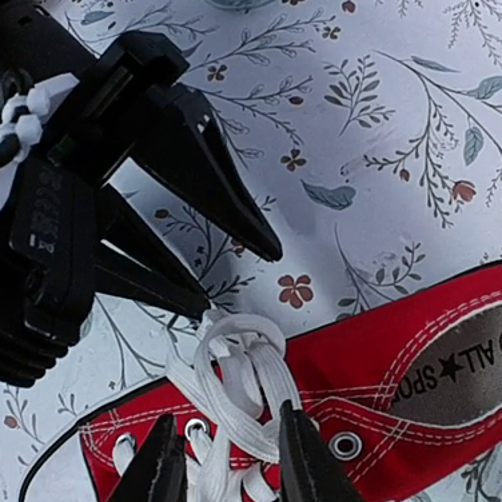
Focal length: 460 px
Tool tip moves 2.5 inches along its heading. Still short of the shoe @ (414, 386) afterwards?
no

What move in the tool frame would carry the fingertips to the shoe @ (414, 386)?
right 2.8 inches, down 1.7 inches, forward 1.8 inches

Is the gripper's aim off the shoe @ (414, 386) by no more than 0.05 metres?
no

